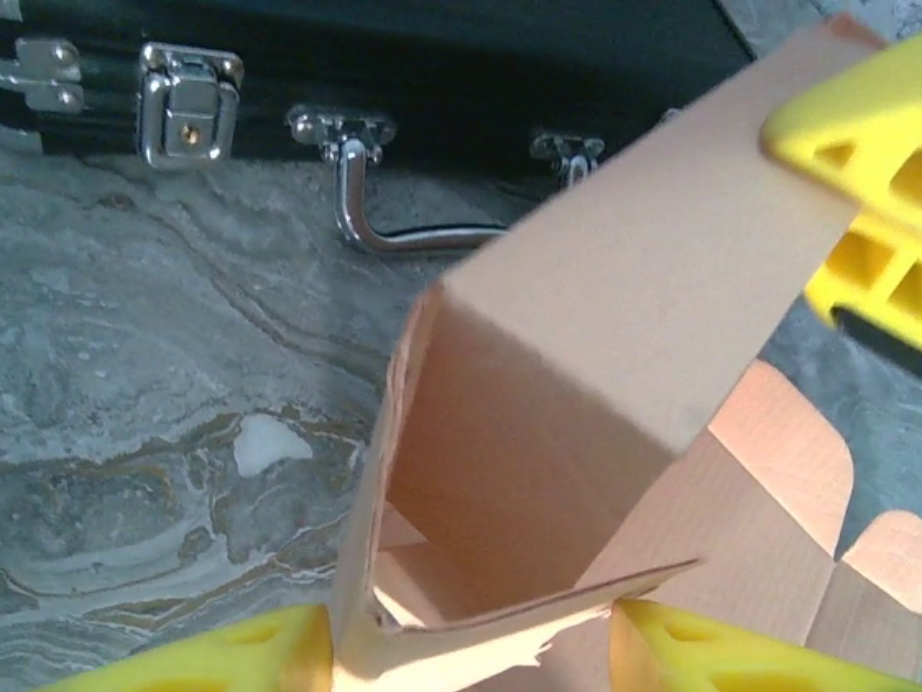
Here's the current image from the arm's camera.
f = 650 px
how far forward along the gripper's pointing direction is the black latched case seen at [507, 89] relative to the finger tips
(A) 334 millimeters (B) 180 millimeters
(B)
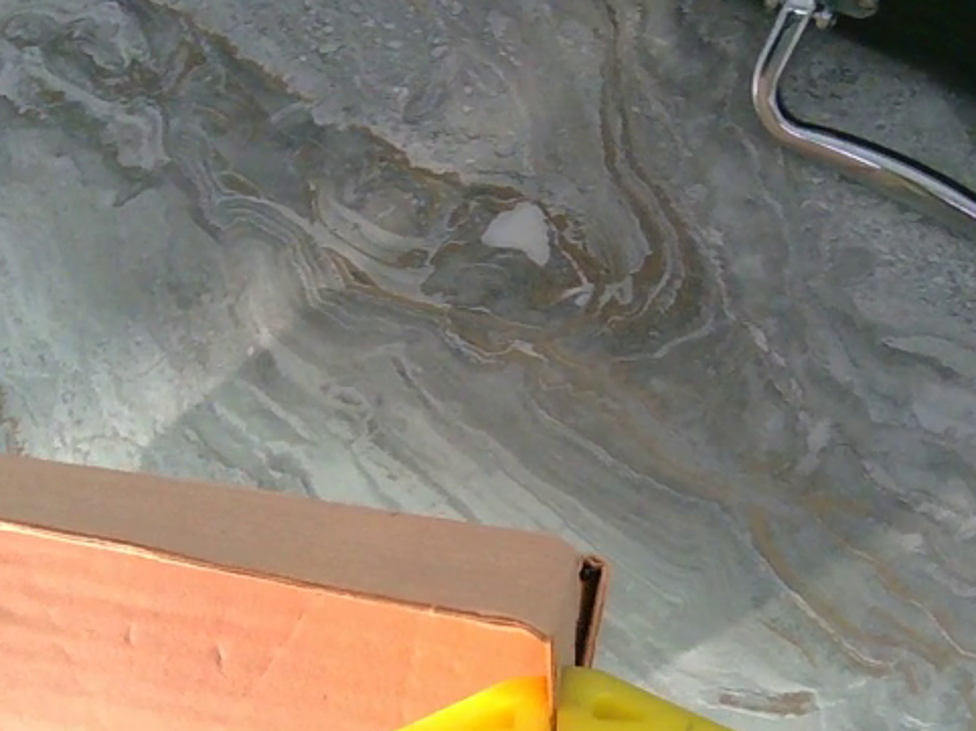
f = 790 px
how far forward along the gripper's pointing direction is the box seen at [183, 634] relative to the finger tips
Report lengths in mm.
12 millimeters
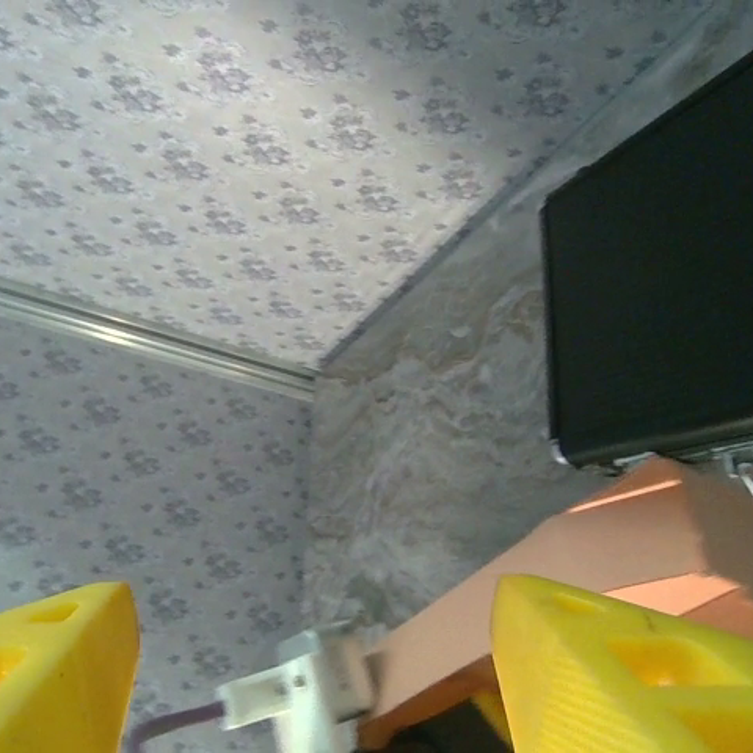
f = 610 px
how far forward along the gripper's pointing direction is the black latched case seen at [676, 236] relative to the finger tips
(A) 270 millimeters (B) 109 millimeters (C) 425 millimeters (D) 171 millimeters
(A)
